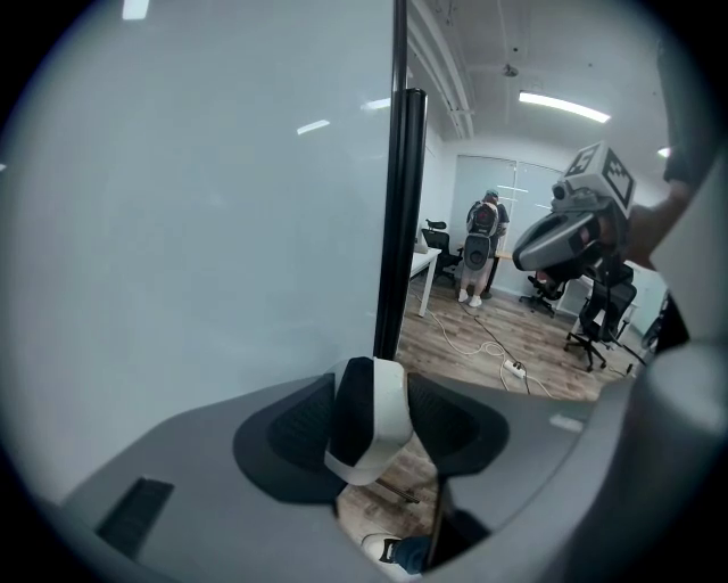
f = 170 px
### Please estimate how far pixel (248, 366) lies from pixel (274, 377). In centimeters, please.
~2.0 cm

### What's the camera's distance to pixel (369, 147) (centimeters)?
~8.8 cm

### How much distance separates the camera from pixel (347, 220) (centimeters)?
~9.5 cm

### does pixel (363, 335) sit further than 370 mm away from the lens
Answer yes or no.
no

